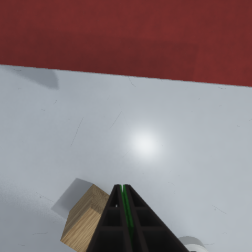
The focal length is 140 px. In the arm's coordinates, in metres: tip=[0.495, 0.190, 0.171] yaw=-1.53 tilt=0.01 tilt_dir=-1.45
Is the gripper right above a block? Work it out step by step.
Block: at (84, 219)
Going straight down, the gripper lands at: (111, 132)
Gap right in the image ~ -0.045 m
Gap up in the image ~ -0.124 m
Image right, in the arm's axes = (cos(yaw), sin(yaw)) = (cos(-1.53), sin(-1.53)) = (0.041, -0.999)
Image up, in the arm's axes = (-sin(yaw), cos(yaw)) = (0.999, 0.041)
Move = gap right * image right + gap up * image up = -0.045 * (0.041, -0.999) + (-0.124) * (0.999, 0.041) = (-0.126, 0.040) m
Target = tip + move = (0.495, 0.190) + (-0.126, 0.040) = (0.369, 0.230) m
Length of the move = sqrt((-0.126)**2 + 0.040**2) = 0.132 m
Lined up (within 0.02 m)? 0.132 >= 0.02, so no
